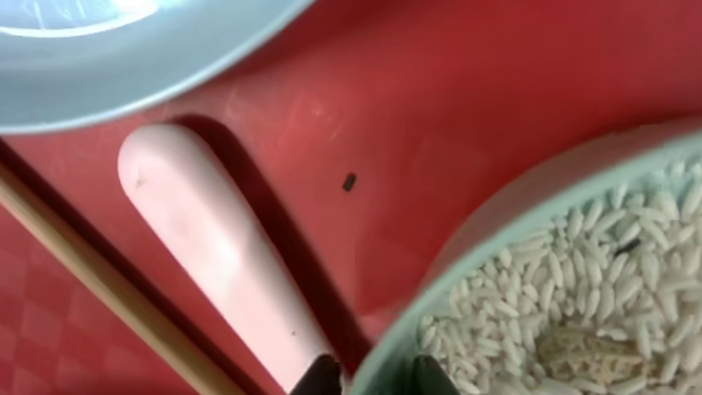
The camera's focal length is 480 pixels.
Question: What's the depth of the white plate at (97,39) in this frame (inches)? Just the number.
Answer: 3.7

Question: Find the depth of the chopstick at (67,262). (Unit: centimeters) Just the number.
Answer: 11.6

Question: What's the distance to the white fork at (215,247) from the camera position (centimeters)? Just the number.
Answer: 10.3

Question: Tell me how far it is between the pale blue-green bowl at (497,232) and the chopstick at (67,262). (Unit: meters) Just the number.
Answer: 0.099

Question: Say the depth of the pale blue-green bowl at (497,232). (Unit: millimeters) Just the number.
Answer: 81

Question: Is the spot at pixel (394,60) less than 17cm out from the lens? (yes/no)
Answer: Yes.

